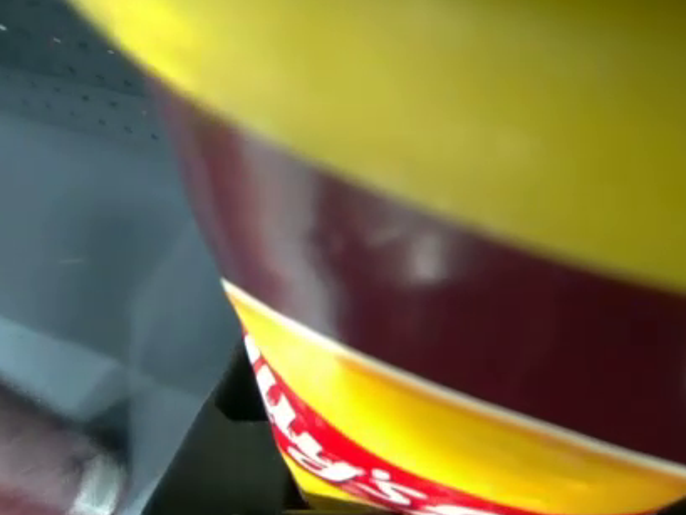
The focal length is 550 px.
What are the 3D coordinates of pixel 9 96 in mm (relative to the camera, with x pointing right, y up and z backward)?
(-292, 141, -504)

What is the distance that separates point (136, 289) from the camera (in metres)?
0.384

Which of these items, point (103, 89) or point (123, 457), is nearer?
point (123, 457)

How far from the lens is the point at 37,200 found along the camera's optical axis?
433 millimetres

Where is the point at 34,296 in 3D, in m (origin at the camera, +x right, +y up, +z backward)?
(-0.208, -0.026, -0.384)

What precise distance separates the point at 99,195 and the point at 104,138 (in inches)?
2.45

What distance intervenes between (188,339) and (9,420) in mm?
142

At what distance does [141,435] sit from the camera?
330 mm

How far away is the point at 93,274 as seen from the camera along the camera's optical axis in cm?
39.2

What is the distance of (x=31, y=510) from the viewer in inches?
9.65

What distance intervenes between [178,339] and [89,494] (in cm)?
10.7

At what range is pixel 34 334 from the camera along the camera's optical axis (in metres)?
0.368

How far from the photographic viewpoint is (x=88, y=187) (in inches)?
17.31

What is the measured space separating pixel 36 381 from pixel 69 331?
0.036 m

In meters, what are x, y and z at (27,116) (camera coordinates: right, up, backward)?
(-0.270, 0.121, -0.490)

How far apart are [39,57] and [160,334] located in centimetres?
28.2

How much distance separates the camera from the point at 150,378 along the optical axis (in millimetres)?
347

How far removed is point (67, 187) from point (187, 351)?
0.597ft

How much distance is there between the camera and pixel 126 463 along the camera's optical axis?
321 mm
